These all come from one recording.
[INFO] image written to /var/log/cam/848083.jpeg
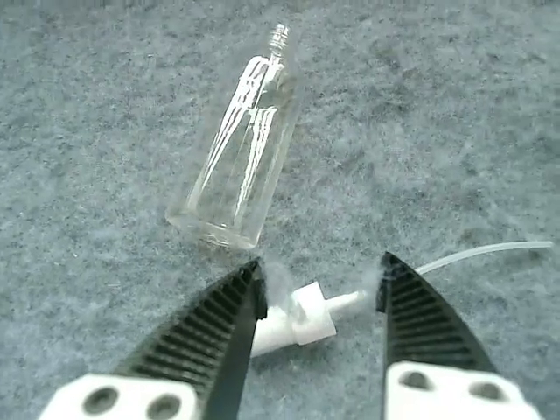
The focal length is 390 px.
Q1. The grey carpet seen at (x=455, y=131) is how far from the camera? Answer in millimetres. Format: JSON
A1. {"estimate_mm": 203}

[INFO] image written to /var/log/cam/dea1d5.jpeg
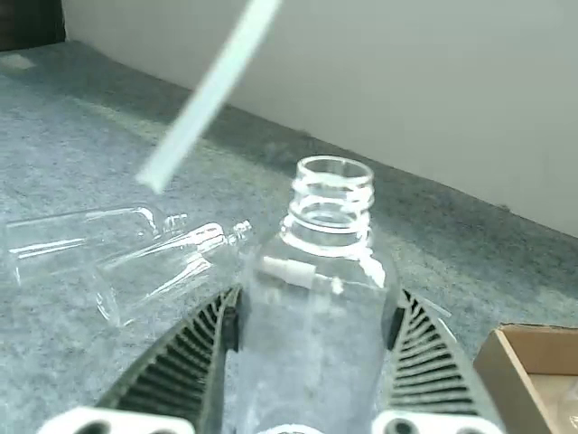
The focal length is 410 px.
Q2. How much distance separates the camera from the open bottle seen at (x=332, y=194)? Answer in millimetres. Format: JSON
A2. {"estimate_mm": 93}

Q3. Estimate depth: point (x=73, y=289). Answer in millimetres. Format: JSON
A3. {"estimate_mm": 262}

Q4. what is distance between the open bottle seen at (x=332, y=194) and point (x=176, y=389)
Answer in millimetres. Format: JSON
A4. {"estimate_mm": 53}

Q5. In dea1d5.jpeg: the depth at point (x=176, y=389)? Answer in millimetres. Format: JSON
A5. {"estimate_mm": 83}

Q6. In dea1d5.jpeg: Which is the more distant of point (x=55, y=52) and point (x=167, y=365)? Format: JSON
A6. {"estimate": "point (x=55, y=52)"}

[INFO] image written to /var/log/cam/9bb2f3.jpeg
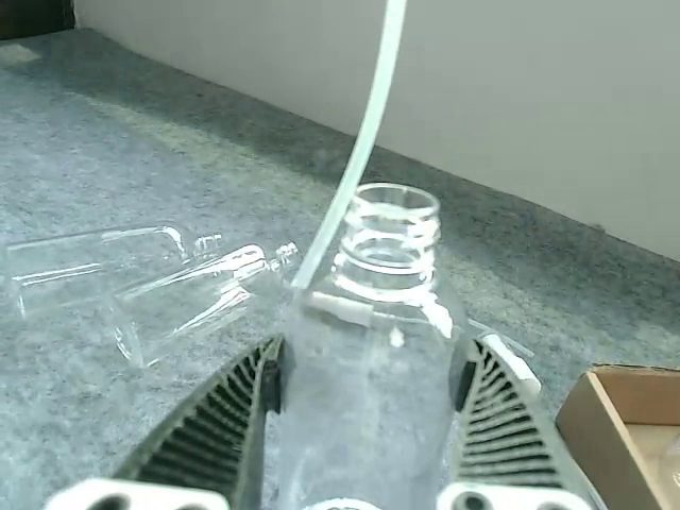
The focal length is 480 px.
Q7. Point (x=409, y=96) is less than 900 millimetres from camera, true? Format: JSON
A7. {"estimate": true}

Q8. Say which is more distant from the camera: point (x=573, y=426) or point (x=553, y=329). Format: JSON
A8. {"estimate": "point (x=553, y=329)"}

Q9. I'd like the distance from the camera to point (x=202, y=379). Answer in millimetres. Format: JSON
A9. {"estimate_mm": 245}

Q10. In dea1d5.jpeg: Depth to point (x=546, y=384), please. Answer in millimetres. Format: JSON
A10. {"estimate_mm": 259}

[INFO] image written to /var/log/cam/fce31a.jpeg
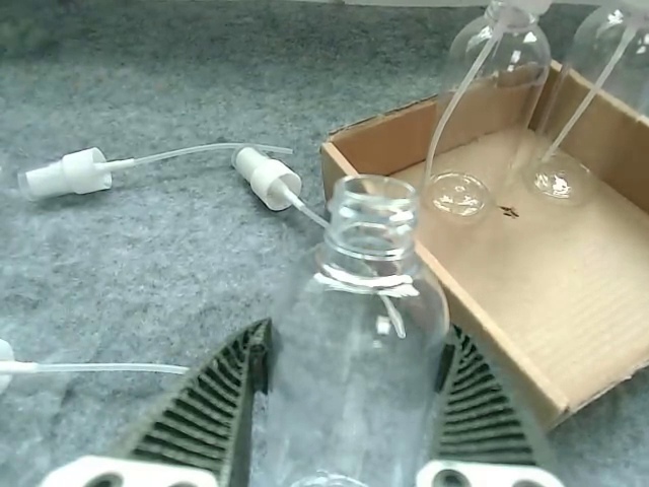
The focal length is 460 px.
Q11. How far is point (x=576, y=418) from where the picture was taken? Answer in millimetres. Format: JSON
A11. {"estimate_mm": 183}

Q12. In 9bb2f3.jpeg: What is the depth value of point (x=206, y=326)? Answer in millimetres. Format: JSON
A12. {"estimate_mm": 274}

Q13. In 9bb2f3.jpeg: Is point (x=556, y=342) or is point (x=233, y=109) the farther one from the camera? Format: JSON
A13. {"estimate": "point (x=233, y=109)"}

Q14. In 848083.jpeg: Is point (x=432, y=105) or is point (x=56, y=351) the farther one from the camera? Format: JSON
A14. {"estimate": "point (x=432, y=105)"}

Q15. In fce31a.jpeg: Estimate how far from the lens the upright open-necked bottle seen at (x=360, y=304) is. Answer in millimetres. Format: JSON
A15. {"estimate_mm": 104}

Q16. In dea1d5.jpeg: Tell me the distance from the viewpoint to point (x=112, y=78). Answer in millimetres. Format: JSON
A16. {"estimate_mm": 572}

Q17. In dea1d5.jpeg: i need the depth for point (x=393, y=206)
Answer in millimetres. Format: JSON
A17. {"estimate_mm": 410}

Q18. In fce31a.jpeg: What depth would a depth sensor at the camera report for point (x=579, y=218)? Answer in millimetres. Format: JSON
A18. {"estimate_mm": 247}

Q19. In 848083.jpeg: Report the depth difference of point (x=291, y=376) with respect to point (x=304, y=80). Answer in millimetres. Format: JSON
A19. {"estimate_mm": -48}

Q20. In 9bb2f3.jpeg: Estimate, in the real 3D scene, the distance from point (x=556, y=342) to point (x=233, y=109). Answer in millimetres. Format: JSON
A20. {"estimate_mm": 400}

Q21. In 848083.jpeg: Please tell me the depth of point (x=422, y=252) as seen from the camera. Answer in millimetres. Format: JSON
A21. {"estimate_mm": 184}

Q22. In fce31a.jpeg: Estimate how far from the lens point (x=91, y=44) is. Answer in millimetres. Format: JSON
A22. {"estimate_mm": 360}

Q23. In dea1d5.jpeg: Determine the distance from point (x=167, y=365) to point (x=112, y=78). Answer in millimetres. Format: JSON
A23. {"estimate_mm": 583}

